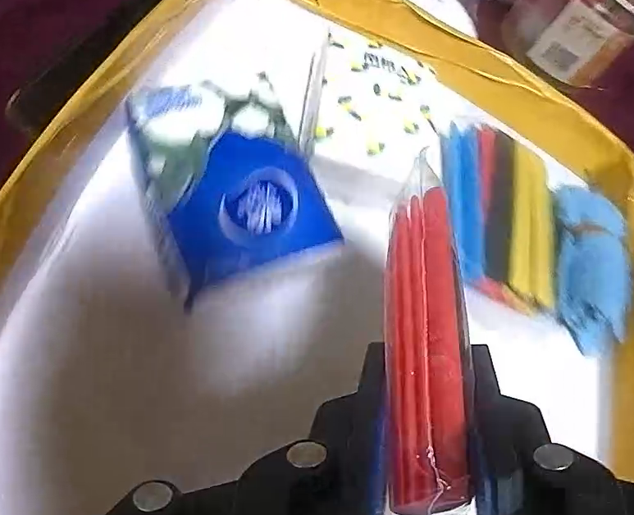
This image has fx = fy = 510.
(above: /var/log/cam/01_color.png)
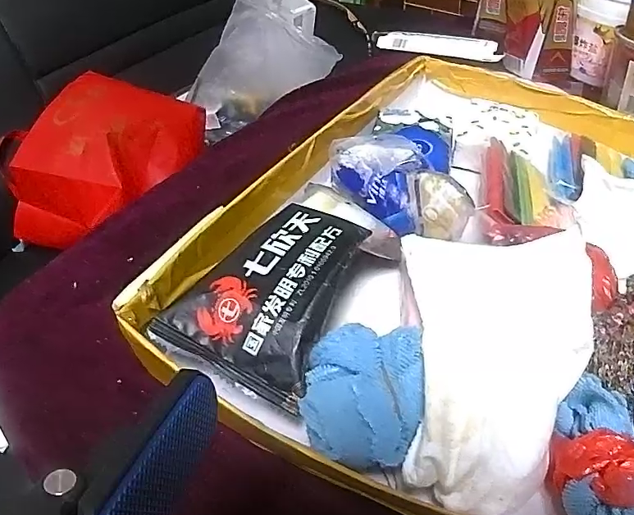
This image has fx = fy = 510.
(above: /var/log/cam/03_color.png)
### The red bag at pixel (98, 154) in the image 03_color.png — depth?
70.6 centimetres

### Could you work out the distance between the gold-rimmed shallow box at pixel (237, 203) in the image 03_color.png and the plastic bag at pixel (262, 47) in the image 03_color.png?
74.0 centimetres

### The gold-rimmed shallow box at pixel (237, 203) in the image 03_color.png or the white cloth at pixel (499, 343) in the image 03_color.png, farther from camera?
The gold-rimmed shallow box

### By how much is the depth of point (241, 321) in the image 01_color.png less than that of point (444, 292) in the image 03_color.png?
3.9 centimetres

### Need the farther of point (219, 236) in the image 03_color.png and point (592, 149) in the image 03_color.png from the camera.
Point (592, 149) in the image 03_color.png

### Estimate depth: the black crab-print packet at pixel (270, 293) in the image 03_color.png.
20.6 centimetres

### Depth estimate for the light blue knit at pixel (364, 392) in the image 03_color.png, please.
16.4 centimetres

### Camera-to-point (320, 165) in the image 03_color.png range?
30.2 centimetres

